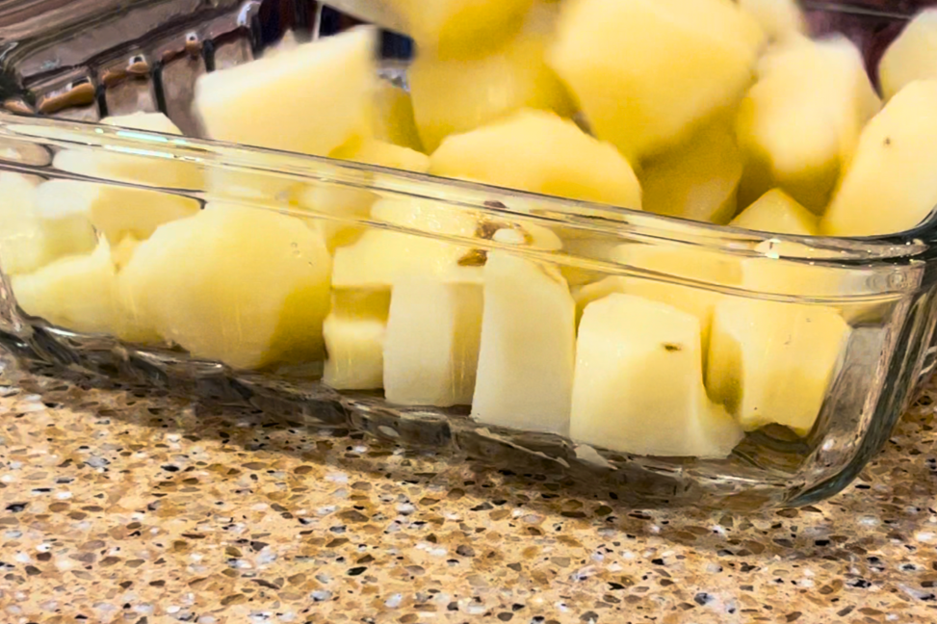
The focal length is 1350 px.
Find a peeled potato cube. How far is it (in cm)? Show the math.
Location: (235, 285)
Edges: (123, 268), (327, 302)
Apparent span = √((327 - 123)² + (302 - 268)²) = 207 px
Real span ≈ 4.4 cm
Distance from the camera = focal length × real span / apparent span = 1350 × 4.4 / 207 = 28.7 cm
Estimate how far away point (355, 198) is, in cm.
27.4
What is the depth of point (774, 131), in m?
0.295
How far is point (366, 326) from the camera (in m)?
0.285
